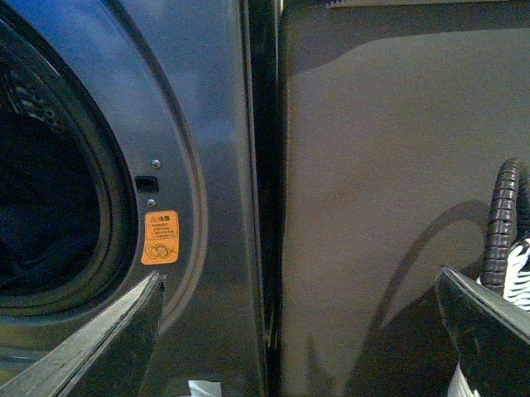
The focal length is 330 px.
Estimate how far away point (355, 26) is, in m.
0.222
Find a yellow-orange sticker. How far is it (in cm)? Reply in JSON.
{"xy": [161, 236], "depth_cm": 30.4}
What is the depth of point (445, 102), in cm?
23.9
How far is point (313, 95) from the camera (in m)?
0.245
